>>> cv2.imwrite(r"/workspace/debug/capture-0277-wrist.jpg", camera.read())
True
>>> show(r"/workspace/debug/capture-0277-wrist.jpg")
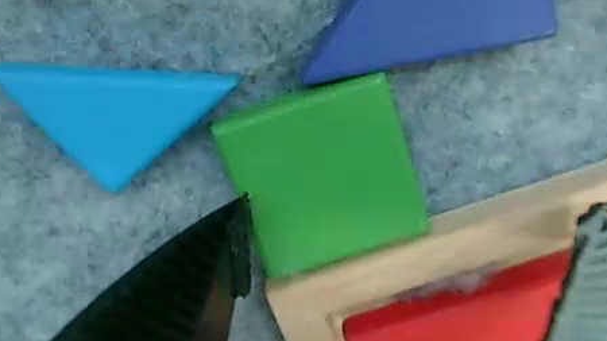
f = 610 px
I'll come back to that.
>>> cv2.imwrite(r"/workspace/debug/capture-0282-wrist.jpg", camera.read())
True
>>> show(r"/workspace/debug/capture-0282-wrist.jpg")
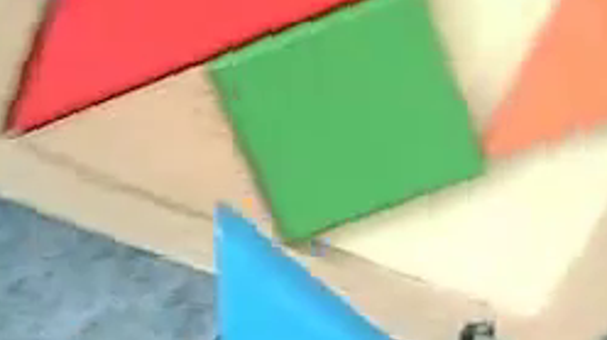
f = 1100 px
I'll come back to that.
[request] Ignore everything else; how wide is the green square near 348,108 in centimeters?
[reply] 3.6 centimetres
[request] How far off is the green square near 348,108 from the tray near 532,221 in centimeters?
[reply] 4.2 centimetres
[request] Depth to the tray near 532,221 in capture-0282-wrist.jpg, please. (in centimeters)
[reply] 19.7 centimetres
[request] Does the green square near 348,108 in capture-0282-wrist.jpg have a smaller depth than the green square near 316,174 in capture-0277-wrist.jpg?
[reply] No
